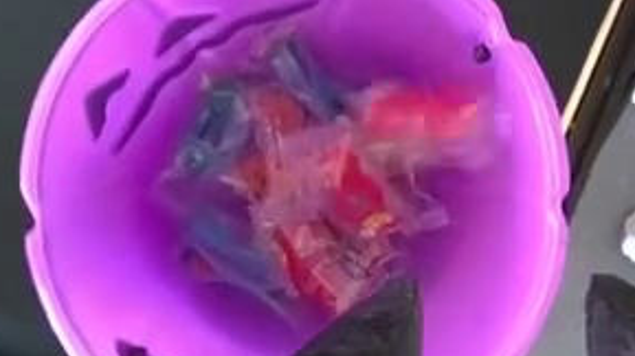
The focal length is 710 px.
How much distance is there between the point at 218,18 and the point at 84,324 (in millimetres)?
122

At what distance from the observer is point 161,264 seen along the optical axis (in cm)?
33.1

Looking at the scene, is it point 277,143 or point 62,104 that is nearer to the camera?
point 62,104

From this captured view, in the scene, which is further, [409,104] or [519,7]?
[519,7]

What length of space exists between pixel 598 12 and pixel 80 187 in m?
0.28

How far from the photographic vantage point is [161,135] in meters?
0.33

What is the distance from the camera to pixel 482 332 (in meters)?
0.26

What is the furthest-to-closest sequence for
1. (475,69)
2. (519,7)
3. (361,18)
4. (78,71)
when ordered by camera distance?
(519,7) → (361,18) → (475,69) → (78,71)

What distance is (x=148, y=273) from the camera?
1.030 ft

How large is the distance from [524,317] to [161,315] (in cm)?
14.7

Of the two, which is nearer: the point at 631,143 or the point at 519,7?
the point at 519,7

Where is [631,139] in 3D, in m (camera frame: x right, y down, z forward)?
(0.581, -0.072, 1.240)

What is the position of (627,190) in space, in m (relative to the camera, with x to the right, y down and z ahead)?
(0.575, 0.022, 1.246)

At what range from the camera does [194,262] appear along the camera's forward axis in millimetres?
343

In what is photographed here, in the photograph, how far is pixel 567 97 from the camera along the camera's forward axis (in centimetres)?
37.5

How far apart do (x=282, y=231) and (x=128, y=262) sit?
69 millimetres

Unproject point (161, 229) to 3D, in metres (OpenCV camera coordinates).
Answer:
(-0.068, 0.024, 0.339)

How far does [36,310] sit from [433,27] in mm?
235

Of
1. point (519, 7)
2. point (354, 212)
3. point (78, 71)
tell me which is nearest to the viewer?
point (78, 71)

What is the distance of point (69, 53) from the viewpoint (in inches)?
8.94

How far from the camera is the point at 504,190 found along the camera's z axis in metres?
0.28

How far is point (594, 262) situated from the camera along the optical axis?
1.25 meters

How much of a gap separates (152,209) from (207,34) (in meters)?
0.09
